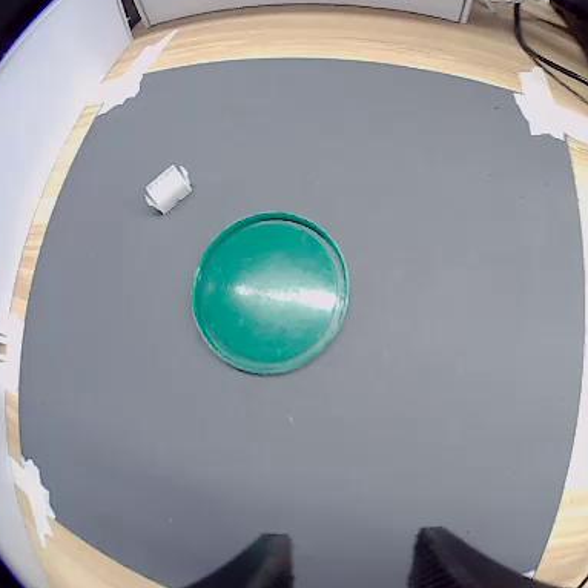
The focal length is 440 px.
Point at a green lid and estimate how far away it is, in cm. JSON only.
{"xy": [270, 280], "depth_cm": 23.3}
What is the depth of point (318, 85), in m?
0.270
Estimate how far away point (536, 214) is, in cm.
24.4
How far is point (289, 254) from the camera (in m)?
0.235
